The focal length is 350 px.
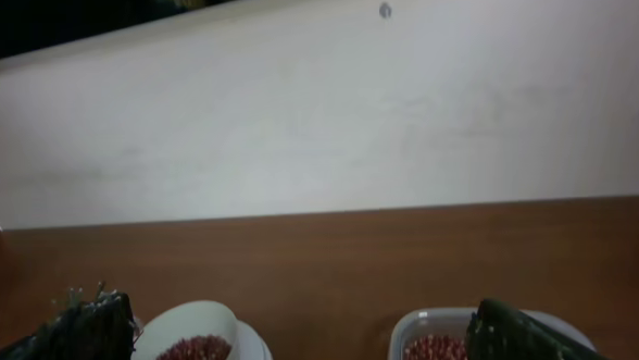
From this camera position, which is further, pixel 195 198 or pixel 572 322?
pixel 195 198

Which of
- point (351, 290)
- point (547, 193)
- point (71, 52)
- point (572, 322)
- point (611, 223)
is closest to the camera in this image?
point (572, 322)

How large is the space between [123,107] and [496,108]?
66.4cm

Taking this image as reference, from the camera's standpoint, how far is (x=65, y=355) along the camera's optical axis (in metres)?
0.067

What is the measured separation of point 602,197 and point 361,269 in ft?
1.355

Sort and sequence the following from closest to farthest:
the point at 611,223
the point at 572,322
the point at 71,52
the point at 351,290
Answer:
the point at 572,322, the point at 351,290, the point at 611,223, the point at 71,52

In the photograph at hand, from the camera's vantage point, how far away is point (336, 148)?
62.8 centimetres

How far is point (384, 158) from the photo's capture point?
2.036ft

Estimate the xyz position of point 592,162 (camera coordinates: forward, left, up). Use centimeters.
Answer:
(56.2, -42.6, 2.7)

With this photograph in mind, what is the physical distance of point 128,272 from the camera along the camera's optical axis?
62.0cm

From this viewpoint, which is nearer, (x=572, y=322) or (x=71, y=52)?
(x=572, y=322)

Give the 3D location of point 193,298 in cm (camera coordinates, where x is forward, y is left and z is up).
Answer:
(53.1, 19.3, -18.2)

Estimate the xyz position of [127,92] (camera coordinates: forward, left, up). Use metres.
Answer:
(0.655, 0.364, 0.165)

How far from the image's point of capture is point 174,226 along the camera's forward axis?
745 mm

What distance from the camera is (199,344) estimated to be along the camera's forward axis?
0.383 metres

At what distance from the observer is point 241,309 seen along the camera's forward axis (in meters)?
0.493

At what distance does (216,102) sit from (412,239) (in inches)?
16.26

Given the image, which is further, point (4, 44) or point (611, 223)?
point (4, 44)

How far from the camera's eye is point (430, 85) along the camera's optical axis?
55.4 centimetres

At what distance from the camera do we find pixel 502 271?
1.562 ft

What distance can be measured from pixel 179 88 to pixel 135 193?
0.278 metres

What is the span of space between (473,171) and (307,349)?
15.56 inches

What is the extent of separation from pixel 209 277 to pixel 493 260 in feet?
1.418
